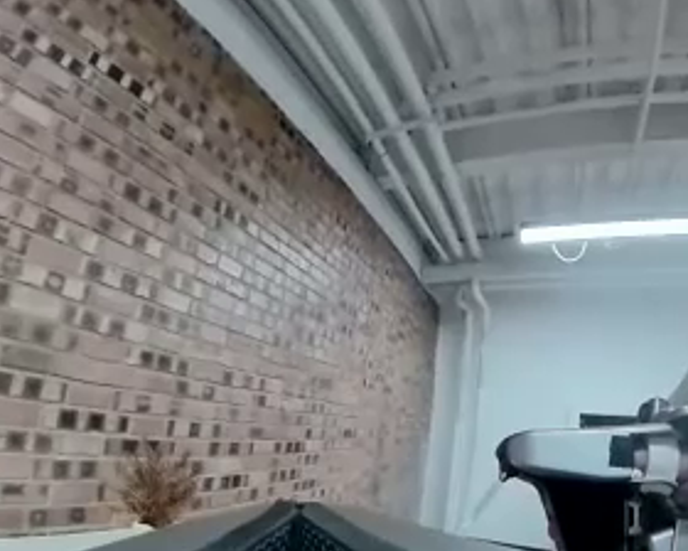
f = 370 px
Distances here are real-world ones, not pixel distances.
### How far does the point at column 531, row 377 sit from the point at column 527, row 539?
140.0 centimetres

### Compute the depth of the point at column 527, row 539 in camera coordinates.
254.8 centimetres

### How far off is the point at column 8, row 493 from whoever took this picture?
49.3 centimetres

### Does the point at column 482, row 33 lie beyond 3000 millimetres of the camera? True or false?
False

